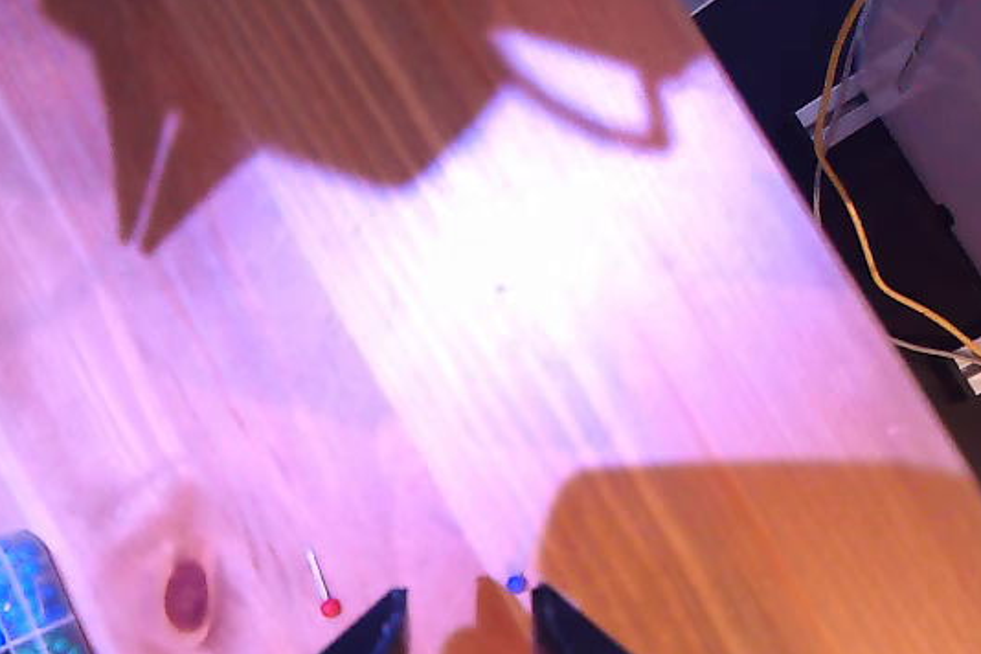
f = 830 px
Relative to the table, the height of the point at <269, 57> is 0 centimetres.
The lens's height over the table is 17 centimetres.
